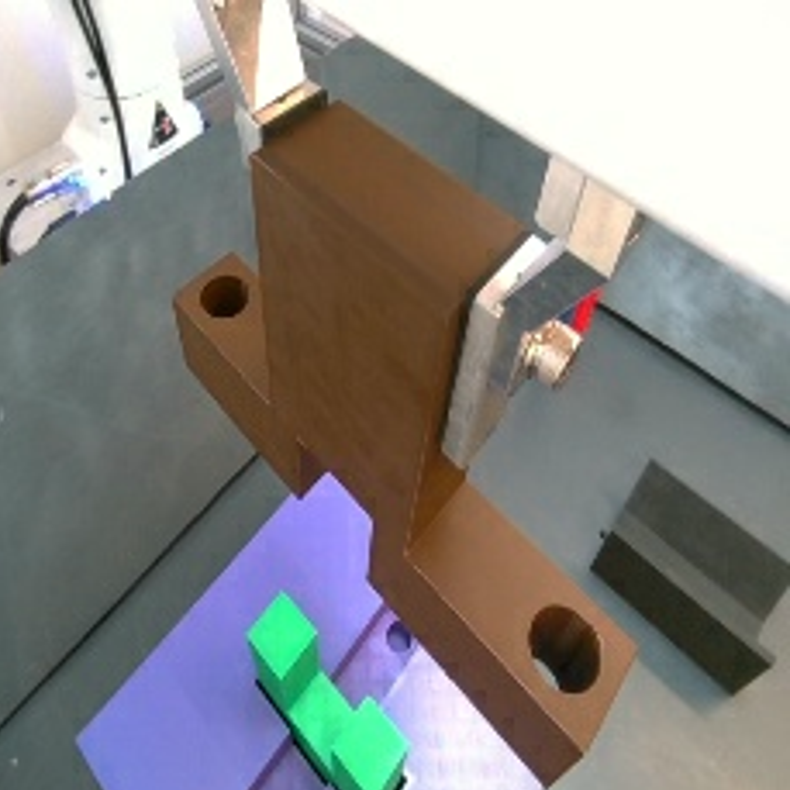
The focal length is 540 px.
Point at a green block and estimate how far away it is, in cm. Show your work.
Location: (370, 753)
Opposite edges: (335, 742), (397, 780)
Span in the image = sqrt((397 - 335)^2 + (780 - 742)^2) = 73 px
Real span ≈ 3.7 cm
Depth = focal length * real span / span in the image = 540 * 3.7 / 73 = 27.4 cm
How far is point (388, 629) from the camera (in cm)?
39.7
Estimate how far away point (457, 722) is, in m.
0.346
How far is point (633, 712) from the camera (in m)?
0.399
